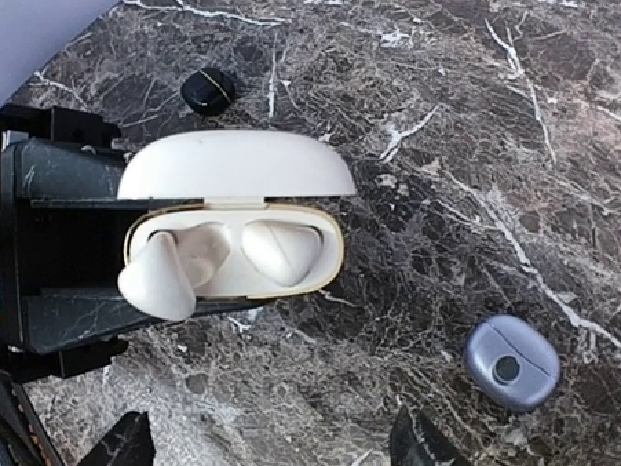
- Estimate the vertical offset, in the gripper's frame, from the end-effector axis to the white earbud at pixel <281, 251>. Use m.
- up: 0.030 m
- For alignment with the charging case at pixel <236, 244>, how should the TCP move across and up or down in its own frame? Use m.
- left: 0.009 m, then up: 0.029 m
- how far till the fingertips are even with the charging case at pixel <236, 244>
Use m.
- 0.033 m
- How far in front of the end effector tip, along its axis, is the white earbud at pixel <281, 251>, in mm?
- 29 mm
